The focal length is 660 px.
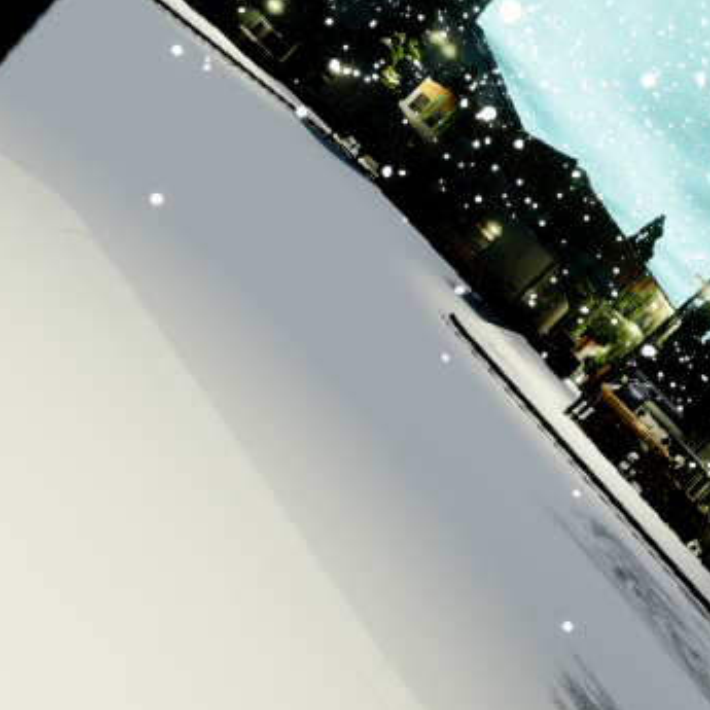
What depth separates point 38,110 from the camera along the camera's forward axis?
800cm

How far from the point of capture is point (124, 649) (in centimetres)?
344

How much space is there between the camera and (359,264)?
53.8 feet

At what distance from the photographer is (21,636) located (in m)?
3.11

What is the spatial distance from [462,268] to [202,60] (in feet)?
86.9

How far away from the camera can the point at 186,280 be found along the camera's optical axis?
7.72 meters

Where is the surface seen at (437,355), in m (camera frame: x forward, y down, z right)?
(15.63, -0.07, 1.98)

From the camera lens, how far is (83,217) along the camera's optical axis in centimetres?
692

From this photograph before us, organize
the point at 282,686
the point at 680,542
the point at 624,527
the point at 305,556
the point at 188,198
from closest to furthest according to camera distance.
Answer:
the point at 282,686
the point at 305,556
the point at 188,198
the point at 624,527
the point at 680,542

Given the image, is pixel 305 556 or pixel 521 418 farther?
pixel 521 418

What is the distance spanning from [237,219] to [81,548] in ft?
27.0

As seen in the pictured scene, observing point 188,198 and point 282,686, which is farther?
point 188,198

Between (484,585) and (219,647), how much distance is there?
480 centimetres

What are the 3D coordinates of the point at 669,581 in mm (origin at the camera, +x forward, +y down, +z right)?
(17123, 5624, 8027)

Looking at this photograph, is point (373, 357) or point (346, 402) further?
point (373, 357)

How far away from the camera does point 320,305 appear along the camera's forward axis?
439 inches

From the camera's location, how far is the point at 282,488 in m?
6.13

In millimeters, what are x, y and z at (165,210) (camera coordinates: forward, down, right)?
(8850, -1971, -2514)

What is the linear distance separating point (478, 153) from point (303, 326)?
3822 cm

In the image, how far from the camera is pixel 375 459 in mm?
8192

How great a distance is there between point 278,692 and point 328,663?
1.72ft

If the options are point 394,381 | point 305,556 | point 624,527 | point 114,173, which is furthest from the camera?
point 624,527

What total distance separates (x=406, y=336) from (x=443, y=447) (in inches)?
170
